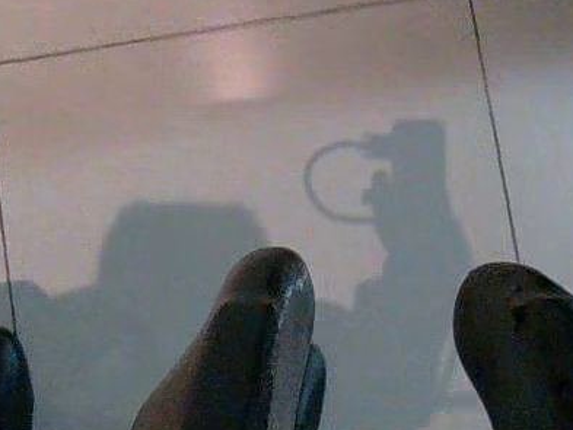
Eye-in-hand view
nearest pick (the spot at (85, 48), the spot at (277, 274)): The spot at (277, 274)
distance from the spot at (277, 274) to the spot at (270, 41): 23.4 inches
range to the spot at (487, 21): 24.7 inches
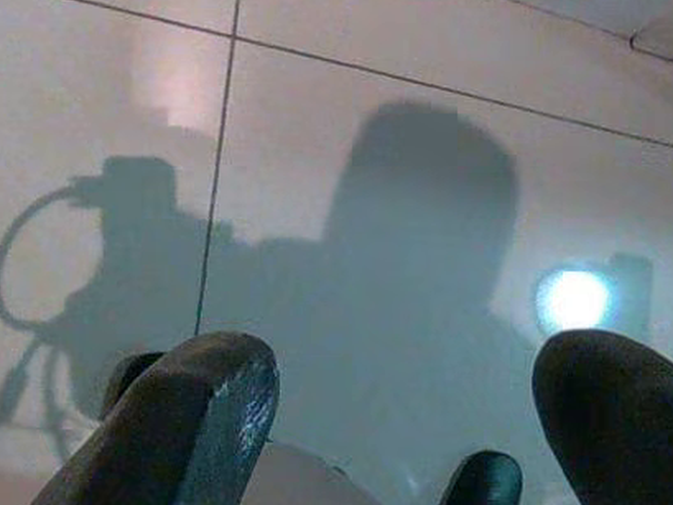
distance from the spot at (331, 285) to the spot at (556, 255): 9.4 inches
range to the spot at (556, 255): 26.5 inches
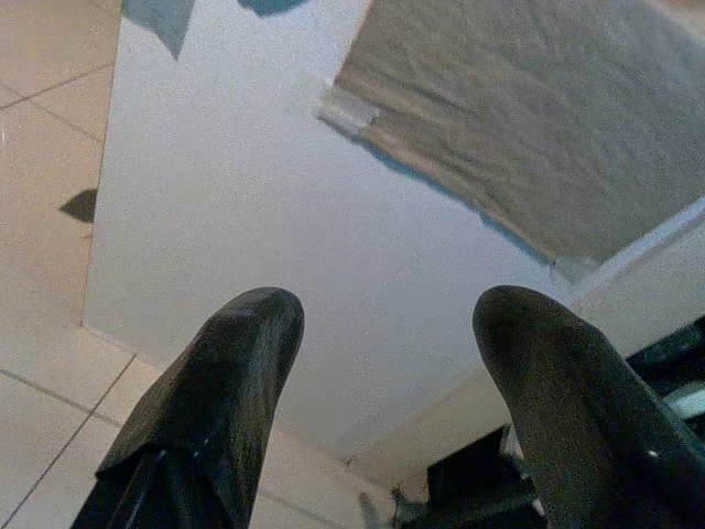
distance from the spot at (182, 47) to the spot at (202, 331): 16.3 inches
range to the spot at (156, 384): 2.7 inches
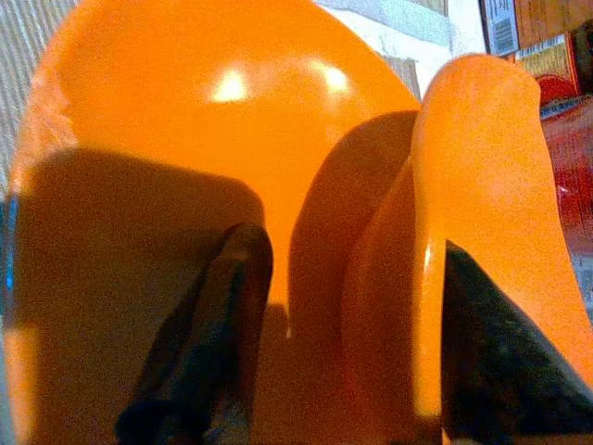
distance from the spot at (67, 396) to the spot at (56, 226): 1.3 inches
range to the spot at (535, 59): 12.0 inches
